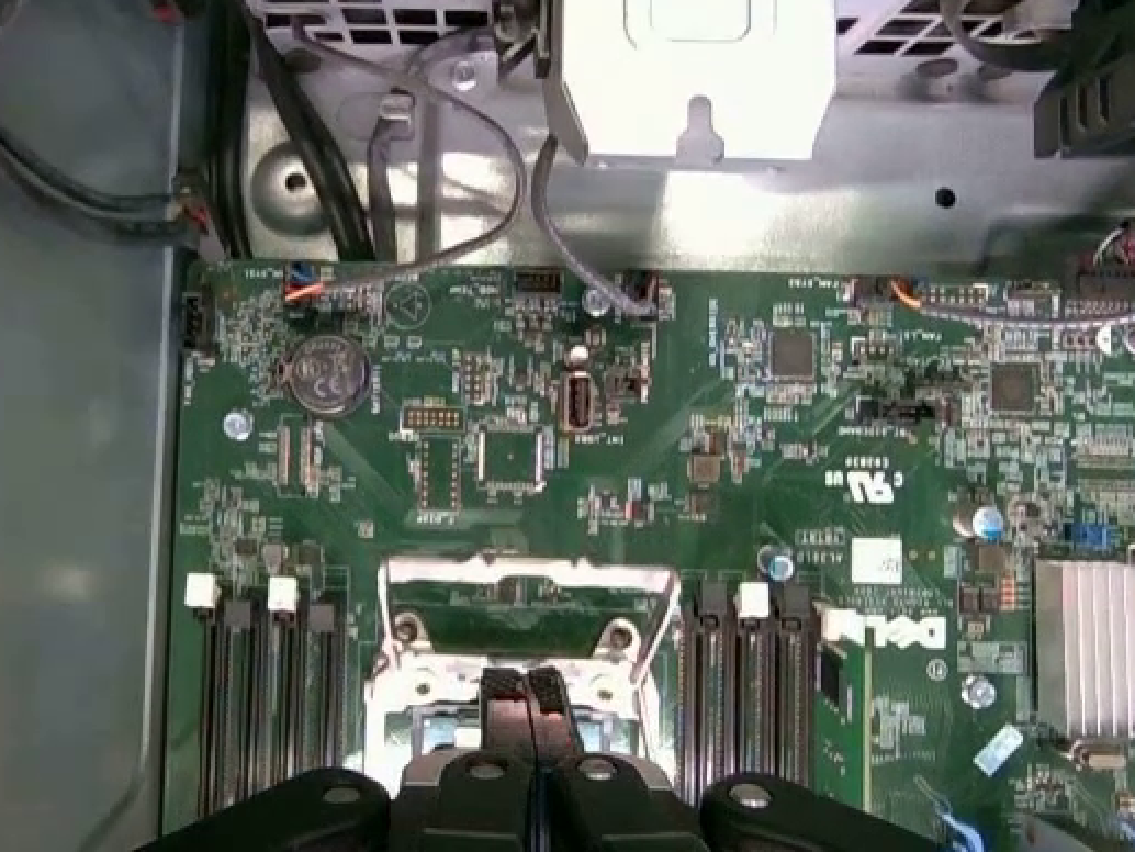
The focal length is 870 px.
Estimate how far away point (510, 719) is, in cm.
12.9
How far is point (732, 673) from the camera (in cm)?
22.1
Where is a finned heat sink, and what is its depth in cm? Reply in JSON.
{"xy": [1098, 642], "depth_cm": 21.3}
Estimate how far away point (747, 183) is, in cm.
24.6
